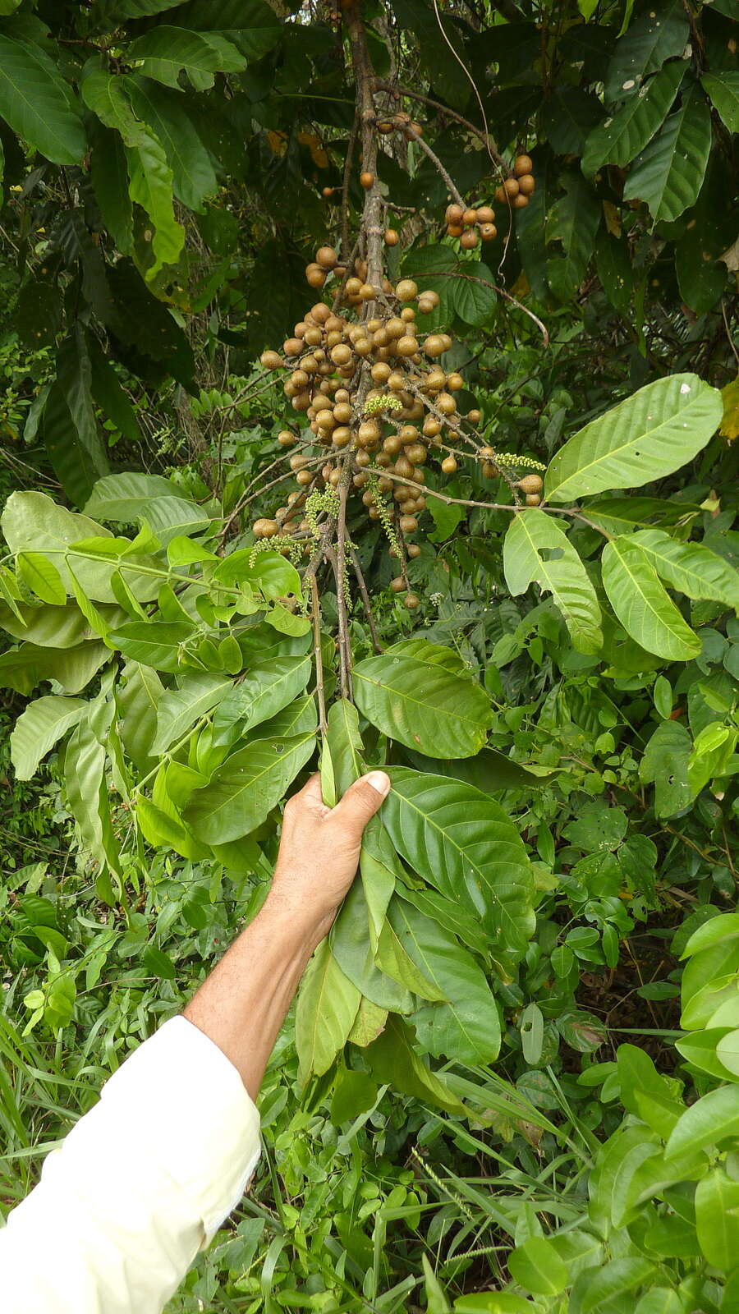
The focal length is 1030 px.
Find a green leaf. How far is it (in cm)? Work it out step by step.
Pixel: (465, 853)
Opposite edges: (396, 766), (530, 934)
Size in pixels = sqrt((530 - 396)^2 + (934 - 766)^2) = 215 px
Real size ≈ 15.1 cm
Distance = focal length * real size / size in pixels = 1030 * 15.1 / 215 = 72.3 cm
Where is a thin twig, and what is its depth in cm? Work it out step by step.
Pixel: (319, 654)
Opposite edges: (313, 571), (323, 733)
Size in pixels = sqrt((323 - 313)^2 + (733 - 571)^2) = 162 px
Real size ≈ 12.4 cm
Distance = focal length * real size / size in pixels = 1030 * 12.4 / 162 = 78.8 cm
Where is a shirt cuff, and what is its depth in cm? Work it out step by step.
Pixel: (179, 1120)
Opposite edges: (129, 1057), (242, 1193)
Size in pixels = sqrt((242 - 129)^2 + (1193 - 1057)^2) = 177 px
Real size ≈ 12.4 cm
Distance = focal length * real size / size in pixels = 1030 * 12.4 / 177 = 72.2 cm
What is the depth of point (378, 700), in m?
0.769
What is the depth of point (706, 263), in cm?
108.8
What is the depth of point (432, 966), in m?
0.690
